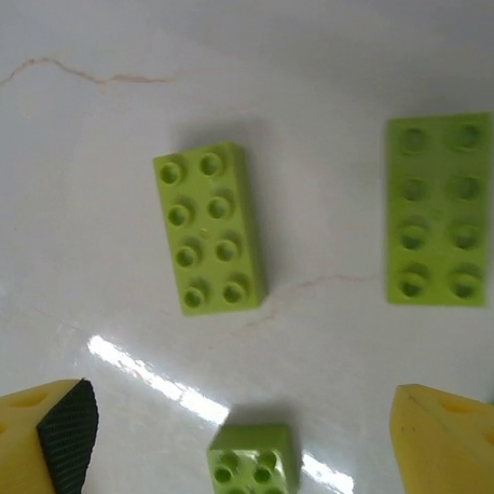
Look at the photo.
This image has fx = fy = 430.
Q: Estimate the camera's range to the lime-green studded plastic lego brick near (438, 155). Use inches.
A: 5.4
Q: The length of the lime-green studded plastic lego brick near (438, 155) is what (inches)?
A: 2.4
